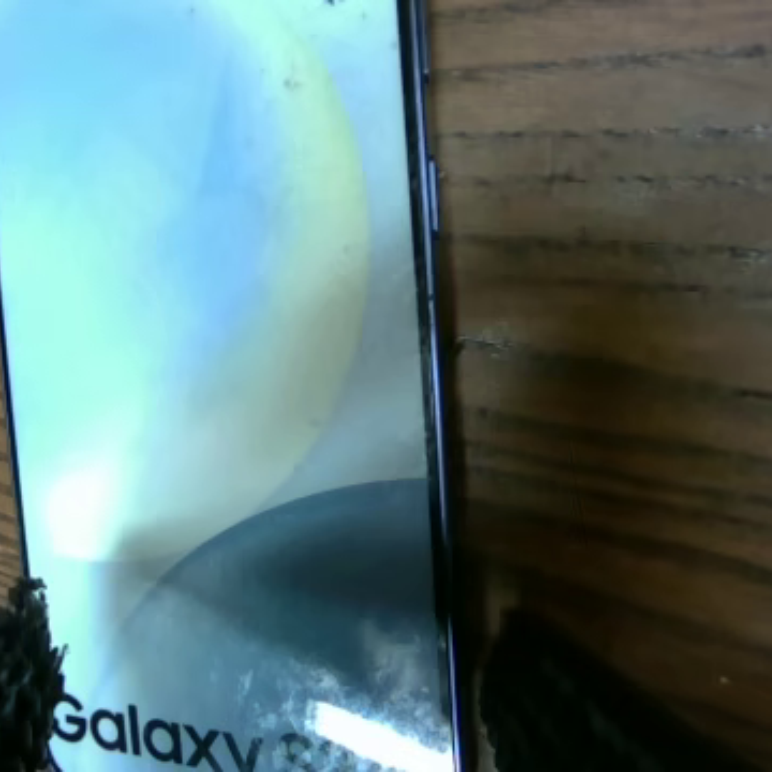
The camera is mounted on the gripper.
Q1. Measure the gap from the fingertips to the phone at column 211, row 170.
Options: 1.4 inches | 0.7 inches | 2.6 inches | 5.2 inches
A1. 2.6 inches

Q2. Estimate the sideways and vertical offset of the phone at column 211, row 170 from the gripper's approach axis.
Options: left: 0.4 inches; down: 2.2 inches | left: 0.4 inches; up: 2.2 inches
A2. left: 0.4 inches; up: 2.2 inches

